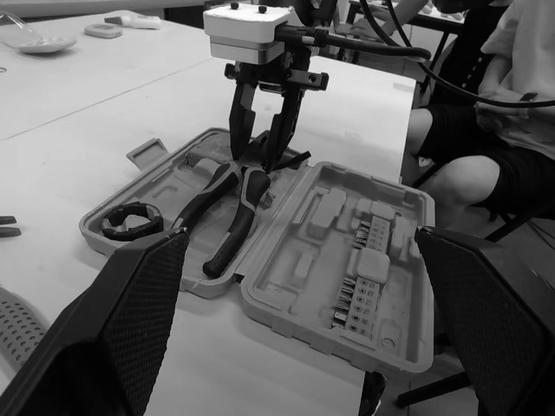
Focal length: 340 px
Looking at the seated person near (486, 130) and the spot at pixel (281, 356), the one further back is the seated person near (486, 130).
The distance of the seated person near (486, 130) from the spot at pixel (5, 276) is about 1.07 m.
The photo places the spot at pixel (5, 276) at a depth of 0.22 m.
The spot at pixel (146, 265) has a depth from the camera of 0.07 m.
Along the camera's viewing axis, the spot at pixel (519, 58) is 0.89 m out.
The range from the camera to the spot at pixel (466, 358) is 0.08 m.
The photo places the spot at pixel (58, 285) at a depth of 0.22 m.
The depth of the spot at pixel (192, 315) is 0.21 m.
